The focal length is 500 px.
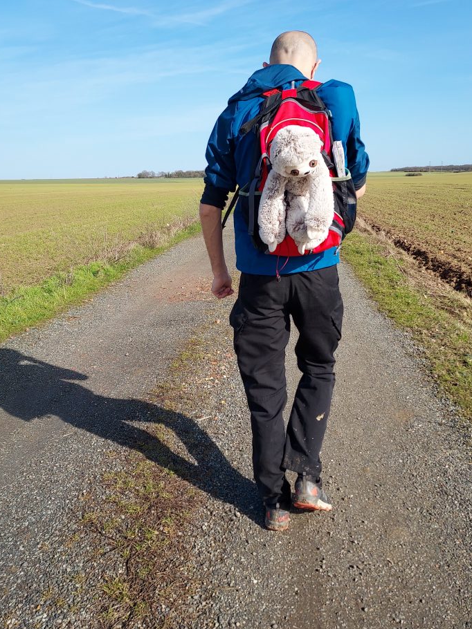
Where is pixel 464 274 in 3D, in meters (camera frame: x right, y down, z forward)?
(4.88, -0.87, 10.52)

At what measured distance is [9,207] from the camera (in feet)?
148

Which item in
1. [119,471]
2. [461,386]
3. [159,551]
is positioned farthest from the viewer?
[461,386]

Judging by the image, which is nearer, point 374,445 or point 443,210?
point 374,445

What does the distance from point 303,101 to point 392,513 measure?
2.23m

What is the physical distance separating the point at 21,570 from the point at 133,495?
705mm

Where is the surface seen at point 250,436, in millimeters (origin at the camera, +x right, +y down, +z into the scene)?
(113, 917, 3756)

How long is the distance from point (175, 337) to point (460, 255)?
387 inches

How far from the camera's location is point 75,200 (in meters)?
52.8

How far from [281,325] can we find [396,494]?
4.30 ft

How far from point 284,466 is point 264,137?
1.69 metres

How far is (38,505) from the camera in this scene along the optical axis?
299 cm

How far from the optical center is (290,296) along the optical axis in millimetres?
2470

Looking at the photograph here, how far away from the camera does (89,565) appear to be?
243 cm

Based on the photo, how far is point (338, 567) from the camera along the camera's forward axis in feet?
7.85

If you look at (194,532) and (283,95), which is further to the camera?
(194,532)

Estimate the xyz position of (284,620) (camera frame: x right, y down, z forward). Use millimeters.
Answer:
(207, 1294, 2116)

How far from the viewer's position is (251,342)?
2.57m

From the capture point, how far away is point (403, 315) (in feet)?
22.7

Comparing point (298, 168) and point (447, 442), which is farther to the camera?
point (447, 442)

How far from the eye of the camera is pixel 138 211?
34508 mm

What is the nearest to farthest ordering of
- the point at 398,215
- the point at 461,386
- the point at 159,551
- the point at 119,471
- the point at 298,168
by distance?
the point at 298,168
the point at 159,551
the point at 119,471
the point at 461,386
the point at 398,215

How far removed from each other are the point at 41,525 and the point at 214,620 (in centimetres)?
120
